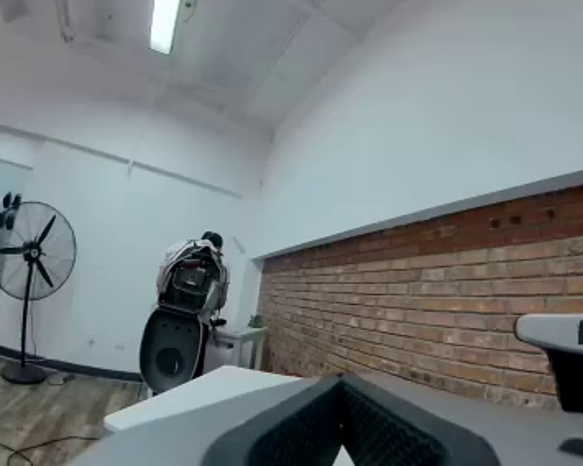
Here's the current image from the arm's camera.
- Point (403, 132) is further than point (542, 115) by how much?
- 556 mm
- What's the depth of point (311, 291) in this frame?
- 1676 mm
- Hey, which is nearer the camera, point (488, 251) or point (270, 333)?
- point (488, 251)
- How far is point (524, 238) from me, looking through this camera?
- 576 mm
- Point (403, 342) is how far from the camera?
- 905 mm
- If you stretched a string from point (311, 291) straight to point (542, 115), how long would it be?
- 1548 mm
